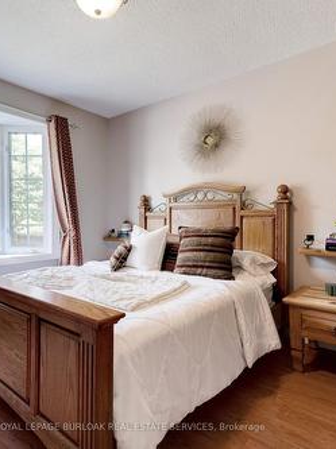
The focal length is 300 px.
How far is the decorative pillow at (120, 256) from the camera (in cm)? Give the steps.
Opposite edges: (125, 240), (114, 271)
Real span ≈ 30.2 cm
Span in pixels = √((125 − 114)² + (271 − 240)²) = 33 px
Depth = focal length × real span ÷ span in pixels = 300 × 30.2 ÷ 33 = 274.5 cm
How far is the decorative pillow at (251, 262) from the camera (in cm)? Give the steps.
Opposite edges: (232, 255), (276, 267)
Real span ≈ 38.4 cm
Span in pixels = √((276 − 232)² + (267 − 255)²) = 46 px
Depth = focal length × real span ÷ span in pixels = 300 × 38.4 ÷ 46 = 250.4 cm
